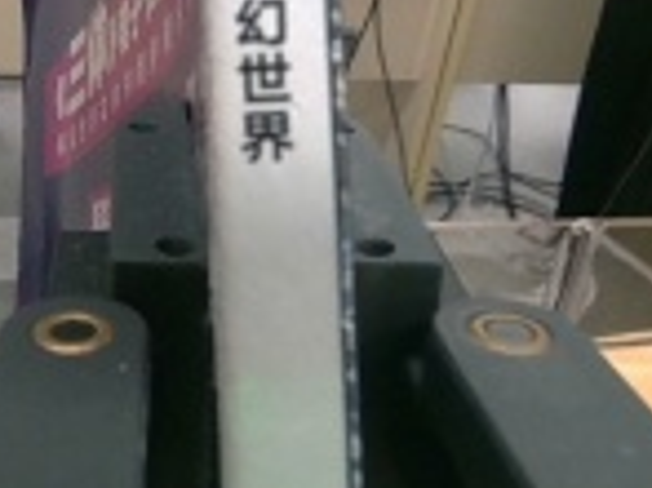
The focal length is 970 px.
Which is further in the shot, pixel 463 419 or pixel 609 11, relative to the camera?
pixel 609 11

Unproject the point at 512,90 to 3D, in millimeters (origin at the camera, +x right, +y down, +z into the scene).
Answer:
(380, -327, 2112)

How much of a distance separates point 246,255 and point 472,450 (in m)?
0.021

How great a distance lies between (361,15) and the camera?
1.597 meters

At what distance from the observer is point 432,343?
7.8cm

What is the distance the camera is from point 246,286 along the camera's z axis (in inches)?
2.49

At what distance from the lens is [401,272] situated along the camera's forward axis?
0.081m

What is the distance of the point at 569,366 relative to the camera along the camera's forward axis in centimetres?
7.6

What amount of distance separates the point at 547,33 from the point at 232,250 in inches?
69.73

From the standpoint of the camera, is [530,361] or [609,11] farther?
[609,11]

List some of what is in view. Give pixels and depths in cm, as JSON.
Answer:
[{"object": "magazine", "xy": [281, 104], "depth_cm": 6.2}]

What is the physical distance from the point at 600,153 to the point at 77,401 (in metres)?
1.582

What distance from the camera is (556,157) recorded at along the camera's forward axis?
7.160ft

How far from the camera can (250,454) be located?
0.065 metres

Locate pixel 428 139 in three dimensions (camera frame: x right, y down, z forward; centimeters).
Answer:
(17.3, -18.9, 177.3)

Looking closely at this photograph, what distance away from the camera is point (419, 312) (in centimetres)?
8.2
